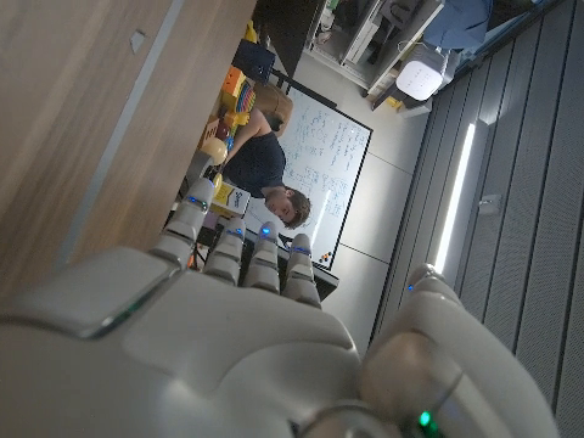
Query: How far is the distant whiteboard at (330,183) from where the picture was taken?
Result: ~209 cm
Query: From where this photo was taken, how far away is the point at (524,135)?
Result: ~151 cm
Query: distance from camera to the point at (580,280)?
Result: ~102 cm
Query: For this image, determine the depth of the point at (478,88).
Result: ~204 cm
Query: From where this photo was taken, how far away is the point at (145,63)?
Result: ~26 cm
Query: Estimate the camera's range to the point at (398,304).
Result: ~209 cm
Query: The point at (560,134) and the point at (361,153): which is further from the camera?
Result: the point at (361,153)
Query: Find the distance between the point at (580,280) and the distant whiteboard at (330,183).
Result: ~149 cm
